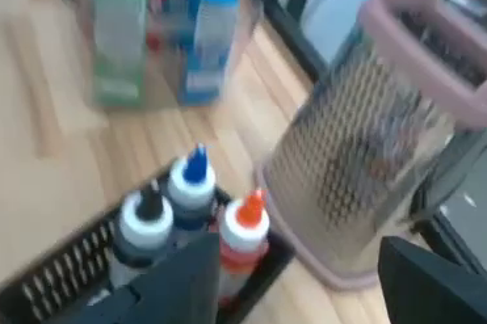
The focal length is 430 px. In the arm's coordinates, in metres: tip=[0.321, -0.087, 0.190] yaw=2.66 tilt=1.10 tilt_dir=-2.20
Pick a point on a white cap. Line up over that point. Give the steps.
White cap: at (145, 234)
Spot straight below the gripper: below the picture
Gap right in the picture ~ -0.046 m
Gap up in the picture ~ 0.069 m
Picture right, in the arm's axes = (cos(yaw), sin(yaw)) = (cos(2.66), sin(2.66)) = (-0.886, 0.463)
Picture up, in the arm's axes = (-sin(yaw), cos(yaw)) = (-0.463, -0.886)
Move = gap right * picture right + gap up * picture up = -0.046 * (-0.886, 0.463) + 0.069 * (-0.463, -0.886) = (0.009, -0.082) m
Goal = tip + move = (0.321, -0.087) + (0.009, -0.082) = (0.330, -0.169) m
Distance to move = sqrt(0.009**2 + (-0.082)**2) = 0.082 m
Lined up to begin with (within 0.02 m)? 0.082 >= 0.02, so no
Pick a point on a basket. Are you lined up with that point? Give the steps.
Basket: at (49, 291)
Spot straight below the gripper: below the picture
Gap right in the picture ~ -0.097 m
Gap up in the picture ~ 0.059 m
Picture right, in the arm's axes = (cos(yaw), sin(yaw)) = (cos(2.66), sin(2.66)) = (-0.886, 0.463)
Picture up, in the arm's axes = (-sin(yaw), cos(yaw)) = (-0.463, -0.886)
Move = gap right * picture right + gap up * picture up = -0.097 * (-0.886, 0.463) + 0.059 * (-0.463, -0.886) = (0.059, -0.097) m
Goal = tip + move = (0.321, -0.087) + (0.059, -0.097) = (0.380, -0.184) m
Distance to move = sqrt(0.059**2 + (-0.097)**2) = 0.114 m
Lined up (within 0.02 m)? 0.114 >= 0.02, so no
